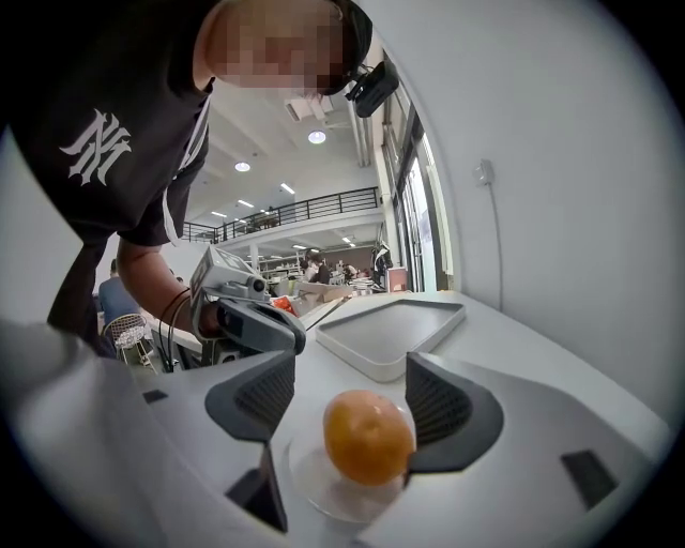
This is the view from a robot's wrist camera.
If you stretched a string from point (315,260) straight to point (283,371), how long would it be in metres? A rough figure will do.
The direct distance between point (315,260) and point (283,371) works out to 3.9 m.
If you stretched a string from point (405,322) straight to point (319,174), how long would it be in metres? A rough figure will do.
The direct distance between point (405,322) and point (319,174) works out to 5.7 m.
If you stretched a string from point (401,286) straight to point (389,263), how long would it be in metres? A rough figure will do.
The direct distance between point (401,286) and point (389,263) works out to 0.7 m.
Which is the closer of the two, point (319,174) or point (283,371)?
Of the two, point (319,174) and point (283,371), the one nearest the camera is point (283,371).
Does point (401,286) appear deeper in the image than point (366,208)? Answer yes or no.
No
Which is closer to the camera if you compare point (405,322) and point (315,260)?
Checking point (405,322) against point (315,260), the one with less depth is point (405,322).
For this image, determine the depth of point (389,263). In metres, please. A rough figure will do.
As far as I can tell, point (389,263) is 3.8 m from the camera.
